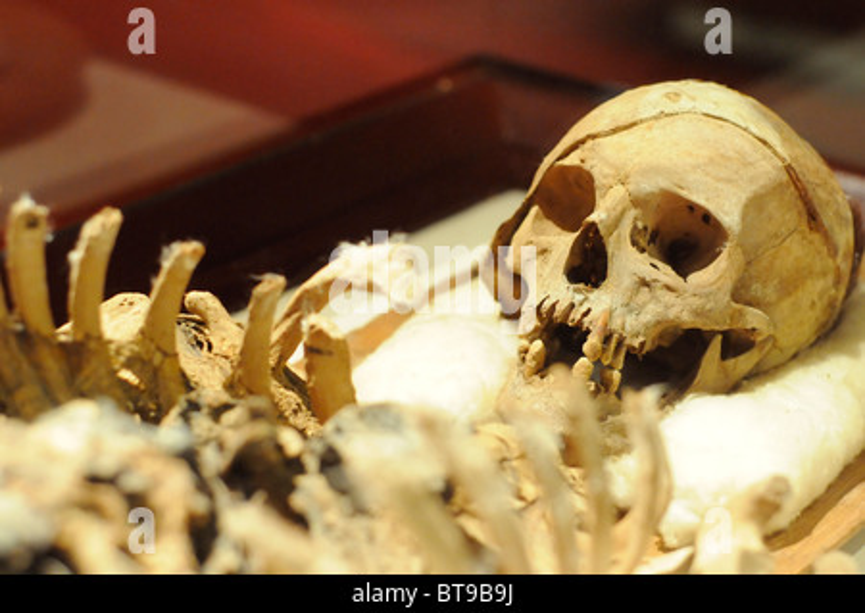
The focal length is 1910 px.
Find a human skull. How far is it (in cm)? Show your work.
Location: (681, 243)
Edge pixels: (519, 273), (846, 204)
Size in pixels = sqrt((846 - 519)^2 + (273 - 204)^2) = 334 px
True size ≈ 16.0 cm
Distance = focal length * true size / size in pixels = 1910 * 16.0 / 334 = 91.5 cm
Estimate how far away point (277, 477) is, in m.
0.745
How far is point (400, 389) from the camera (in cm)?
95.5
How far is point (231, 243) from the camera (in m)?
1.173
